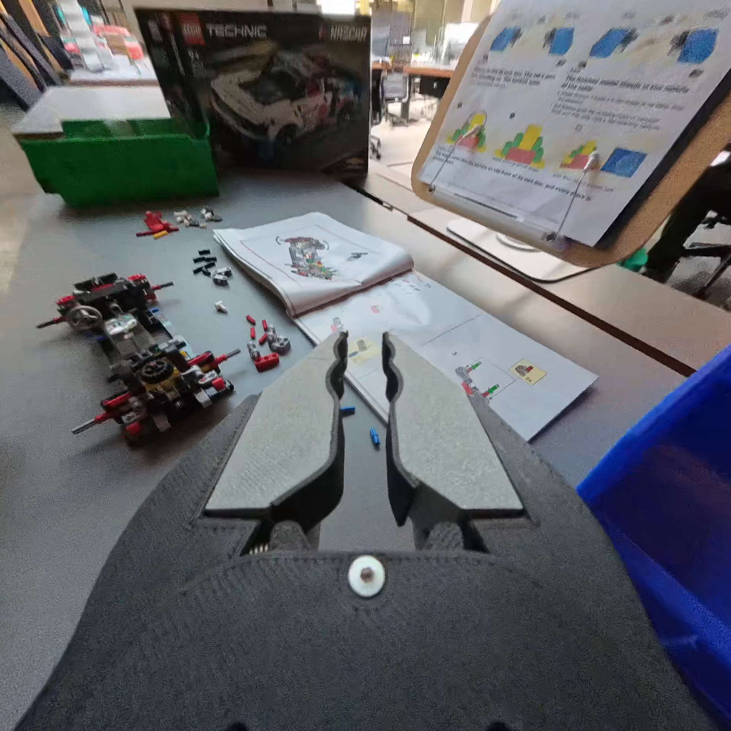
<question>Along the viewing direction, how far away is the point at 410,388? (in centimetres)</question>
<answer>9.8cm</answer>
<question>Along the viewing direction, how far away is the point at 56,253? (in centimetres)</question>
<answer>45.1cm</answer>
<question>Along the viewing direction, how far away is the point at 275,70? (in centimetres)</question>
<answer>64.4cm</answer>
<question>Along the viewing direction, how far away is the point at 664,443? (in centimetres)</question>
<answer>24.9cm</answer>
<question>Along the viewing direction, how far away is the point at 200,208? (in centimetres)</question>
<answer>58.6cm</answer>
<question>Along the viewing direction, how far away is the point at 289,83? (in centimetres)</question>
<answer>66.0cm</answer>
